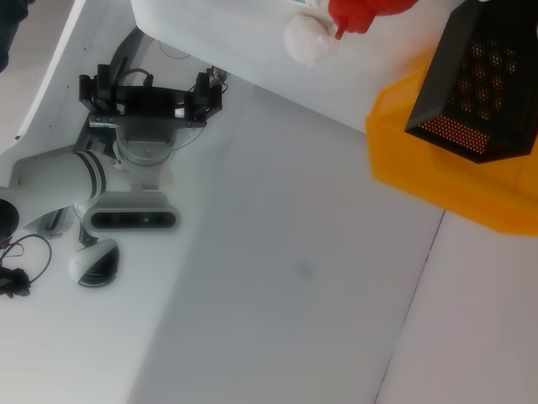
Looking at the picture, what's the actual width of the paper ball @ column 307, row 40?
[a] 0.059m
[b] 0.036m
[a] 0.059m
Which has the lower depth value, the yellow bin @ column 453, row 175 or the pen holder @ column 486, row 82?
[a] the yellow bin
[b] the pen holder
[b] the pen holder
